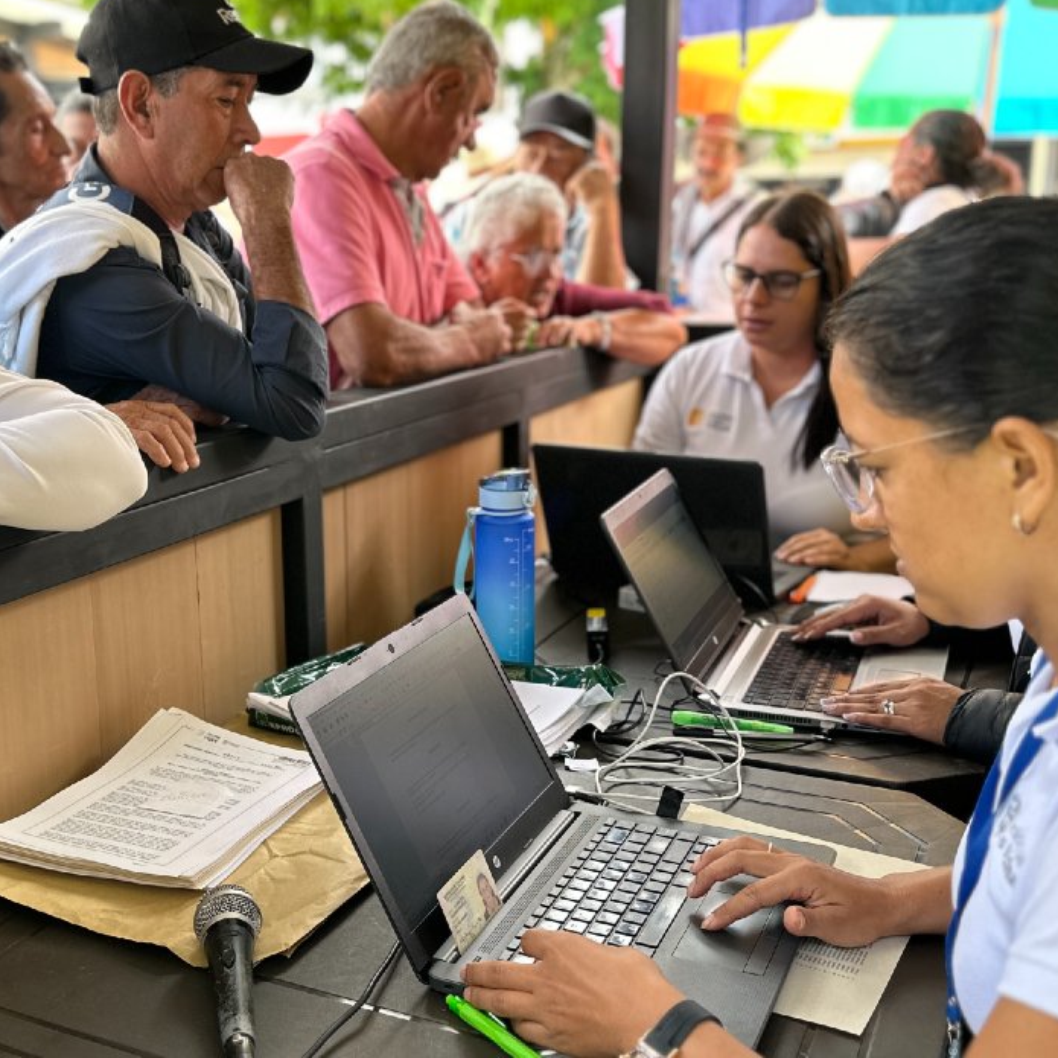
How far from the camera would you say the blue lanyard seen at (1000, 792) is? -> 4 feet
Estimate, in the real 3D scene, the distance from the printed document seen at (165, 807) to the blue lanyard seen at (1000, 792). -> 2 feet
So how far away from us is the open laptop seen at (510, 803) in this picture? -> 5 feet
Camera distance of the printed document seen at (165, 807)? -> 5 feet
